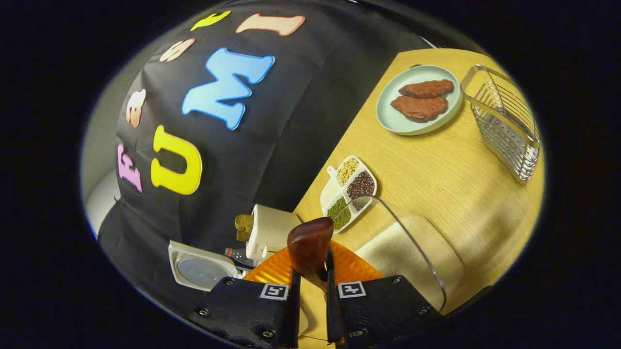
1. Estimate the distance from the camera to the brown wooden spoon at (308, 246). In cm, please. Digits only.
8.5
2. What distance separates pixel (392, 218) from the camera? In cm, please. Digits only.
20.6
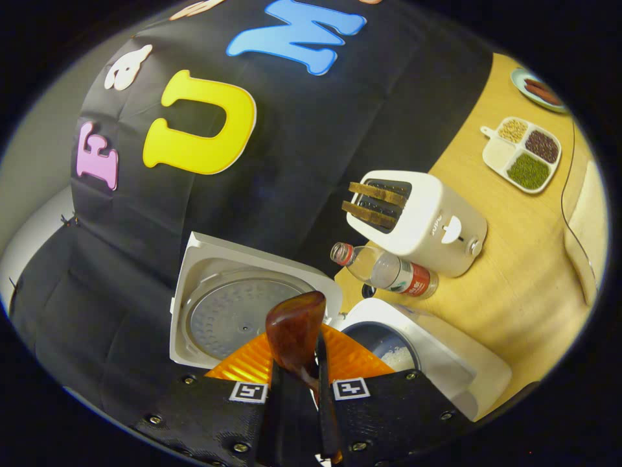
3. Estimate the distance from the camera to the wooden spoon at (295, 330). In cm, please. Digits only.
8.3
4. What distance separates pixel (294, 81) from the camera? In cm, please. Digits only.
36.6
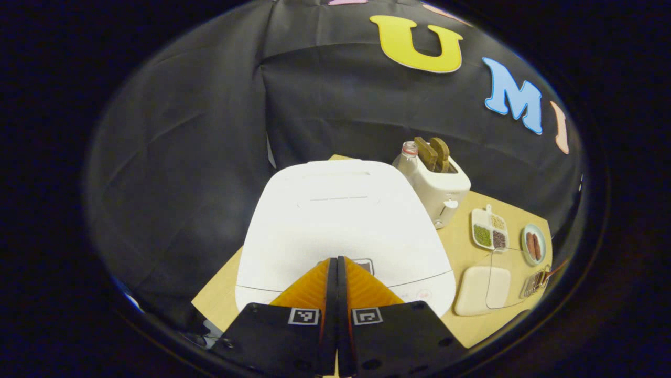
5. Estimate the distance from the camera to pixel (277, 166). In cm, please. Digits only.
91.6
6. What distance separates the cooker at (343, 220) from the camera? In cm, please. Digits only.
19.8
